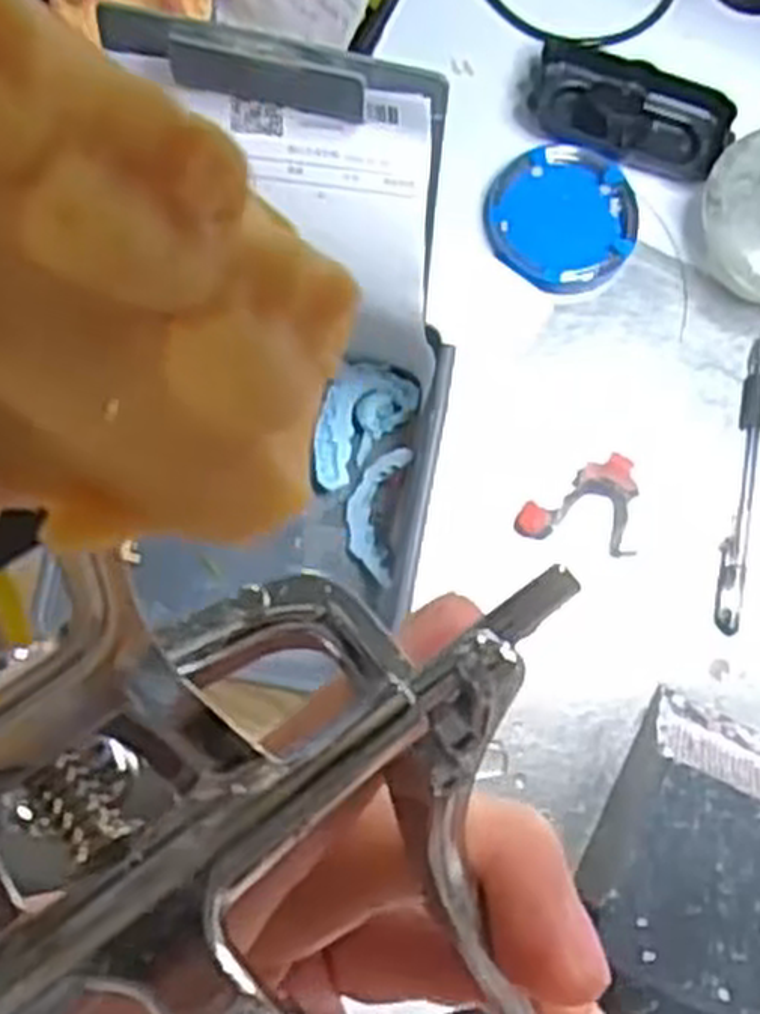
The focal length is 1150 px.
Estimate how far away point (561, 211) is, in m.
0.61
